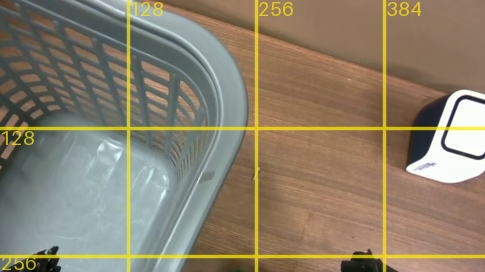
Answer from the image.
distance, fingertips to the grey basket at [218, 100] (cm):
12
